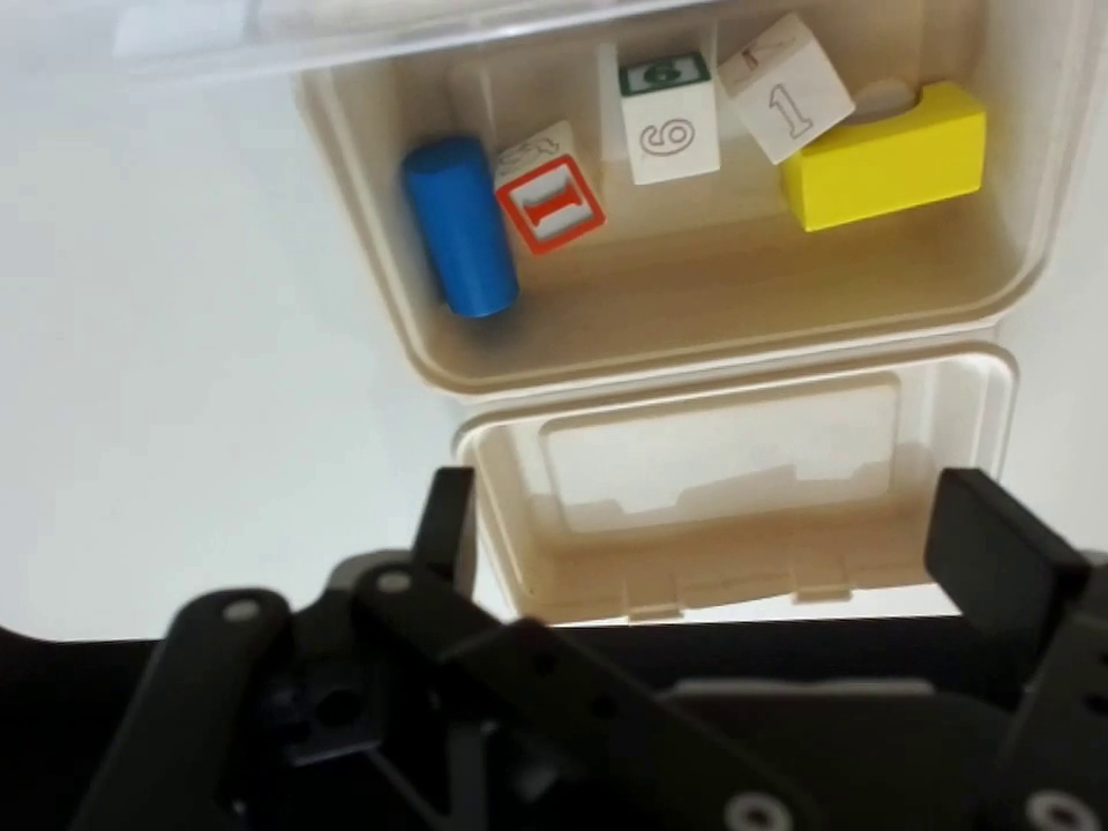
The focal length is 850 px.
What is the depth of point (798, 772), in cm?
8.6
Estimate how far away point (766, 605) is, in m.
0.41
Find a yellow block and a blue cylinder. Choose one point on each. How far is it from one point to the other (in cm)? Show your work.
Yellow block: pixel (886, 165), depth: about 26.8 cm
Blue cylinder: pixel (446, 169), depth: about 28.1 cm
Difference in the image plane: about 14.1 cm
Depth difference = 28.1 - 26.8 = 1.3 cm
Straight-line distance = sqrt(difference in the image plane^2 + depth difference^2) = sqrt(14.1^2 + 1.3^2) = 14.2 cm
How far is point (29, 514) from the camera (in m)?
0.44
